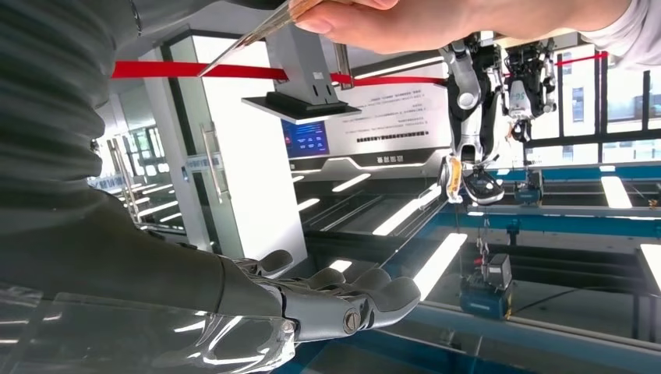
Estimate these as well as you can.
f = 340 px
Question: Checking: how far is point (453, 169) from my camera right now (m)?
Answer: It's roughly 2.019 meters from the lens.

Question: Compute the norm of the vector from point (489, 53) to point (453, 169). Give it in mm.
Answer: approx 658 millimeters

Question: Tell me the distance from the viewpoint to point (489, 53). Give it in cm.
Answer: It's 174.7 centimeters away.

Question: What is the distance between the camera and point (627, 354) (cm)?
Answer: 183.5 centimeters or so.

